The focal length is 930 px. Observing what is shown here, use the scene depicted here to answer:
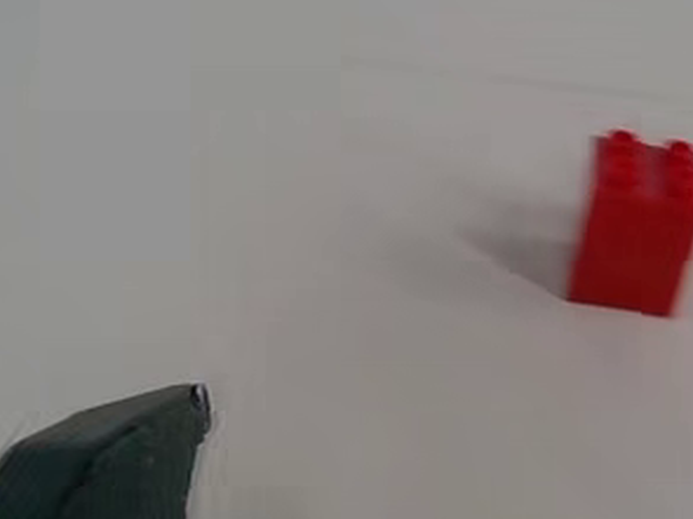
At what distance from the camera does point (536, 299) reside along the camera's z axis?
0.273 metres

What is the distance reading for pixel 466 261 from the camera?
0.939ft

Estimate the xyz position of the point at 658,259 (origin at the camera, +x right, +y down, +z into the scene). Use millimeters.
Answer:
(88, -1, 257)

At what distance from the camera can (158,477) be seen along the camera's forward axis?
90mm

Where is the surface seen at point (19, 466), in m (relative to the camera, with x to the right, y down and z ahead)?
(-0.025, 0.016, 0.075)

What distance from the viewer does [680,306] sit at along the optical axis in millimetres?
272

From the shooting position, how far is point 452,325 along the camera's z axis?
26.2 centimetres

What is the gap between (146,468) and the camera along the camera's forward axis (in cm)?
8.7

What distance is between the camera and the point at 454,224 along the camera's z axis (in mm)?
302

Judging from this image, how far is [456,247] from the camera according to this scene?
292 mm

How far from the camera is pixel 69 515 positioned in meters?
0.070
